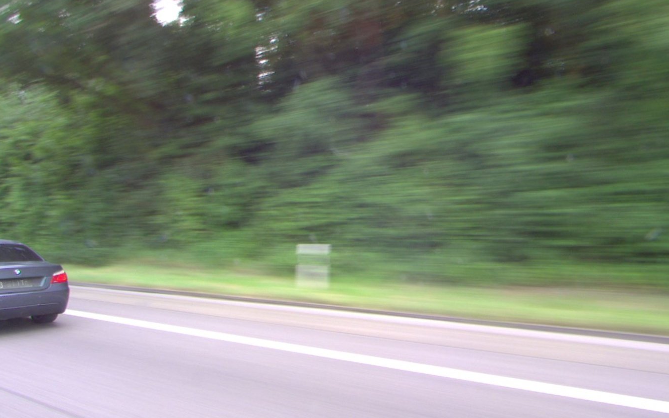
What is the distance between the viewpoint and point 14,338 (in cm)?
761

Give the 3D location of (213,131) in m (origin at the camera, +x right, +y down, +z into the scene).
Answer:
(-4.52, -2.79, 19.21)

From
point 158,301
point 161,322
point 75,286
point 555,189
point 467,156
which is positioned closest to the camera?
point 75,286

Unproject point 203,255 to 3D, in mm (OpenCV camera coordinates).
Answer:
(-4325, 1514, 16811)

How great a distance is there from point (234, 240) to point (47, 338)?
940 cm

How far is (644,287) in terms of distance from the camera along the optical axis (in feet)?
29.3

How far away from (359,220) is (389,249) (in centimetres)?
147

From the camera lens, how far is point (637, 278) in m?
8.83

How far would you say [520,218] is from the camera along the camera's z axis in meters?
10.3

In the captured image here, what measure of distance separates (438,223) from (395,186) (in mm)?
1657

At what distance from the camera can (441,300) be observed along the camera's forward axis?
9092mm

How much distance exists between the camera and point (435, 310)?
865 centimetres

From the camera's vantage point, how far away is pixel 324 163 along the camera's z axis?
14.9 metres

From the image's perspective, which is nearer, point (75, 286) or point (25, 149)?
point (75, 286)

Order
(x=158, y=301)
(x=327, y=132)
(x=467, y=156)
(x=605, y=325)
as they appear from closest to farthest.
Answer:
1. (x=605, y=325)
2. (x=158, y=301)
3. (x=467, y=156)
4. (x=327, y=132)

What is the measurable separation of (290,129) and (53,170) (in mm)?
15100

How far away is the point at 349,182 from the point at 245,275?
3.91 meters

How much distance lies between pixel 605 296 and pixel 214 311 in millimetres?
7649

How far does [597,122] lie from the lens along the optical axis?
12.4 meters

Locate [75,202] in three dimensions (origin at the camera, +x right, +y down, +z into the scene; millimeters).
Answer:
(-11327, -234, 22897)

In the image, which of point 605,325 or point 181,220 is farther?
point 181,220

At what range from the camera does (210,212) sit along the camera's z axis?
18.2m

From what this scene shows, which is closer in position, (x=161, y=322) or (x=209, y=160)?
(x=161, y=322)
